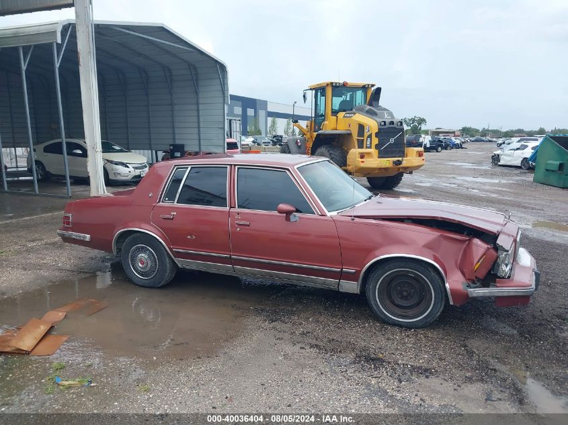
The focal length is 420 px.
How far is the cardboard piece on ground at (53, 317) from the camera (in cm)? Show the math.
Edge pixels: (43, 316), (63, 318)
True size ≈ 21.2 cm
Size in the image = √((63 − 43)² + (318 − 316)²) = 20 px
Depth = focal length × true size ÷ size in the image = 420 × 21.2 ÷ 20 = 445.2 cm
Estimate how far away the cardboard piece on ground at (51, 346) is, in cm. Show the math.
Edge pixels: (29, 354), (67, 336)
True size ≈ 37.7 cm
Size in the image = √((67 − 29)² + (354 − 336)²) = 42 px
Depth = focal length × true size ÷ size in the image = 420 × 37.7 ÷ 42 = 377.0 cm
